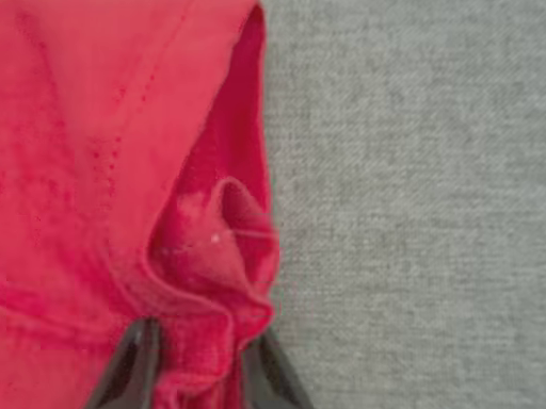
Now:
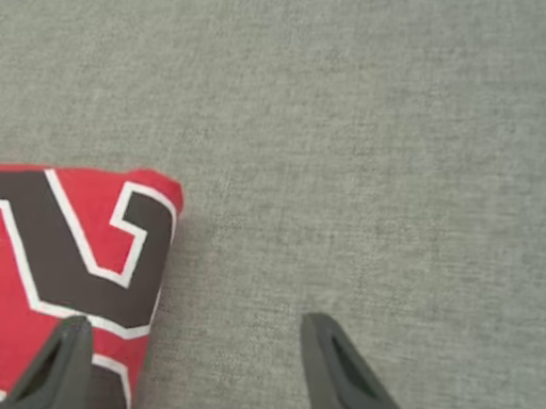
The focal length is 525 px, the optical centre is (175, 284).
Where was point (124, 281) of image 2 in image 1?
moved
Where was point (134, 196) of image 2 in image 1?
moved
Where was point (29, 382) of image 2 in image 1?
on the gripper
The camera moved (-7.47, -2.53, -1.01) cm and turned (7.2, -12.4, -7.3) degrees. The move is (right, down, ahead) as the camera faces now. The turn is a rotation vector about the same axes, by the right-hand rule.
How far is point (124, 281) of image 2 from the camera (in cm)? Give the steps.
In image 1: it moved, so can't triangulate
Estimated depth ~ 13.2 cm
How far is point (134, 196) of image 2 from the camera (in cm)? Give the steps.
In image 1: it moved, so can't triangulate
Estimated depth ~ 14.0 cm
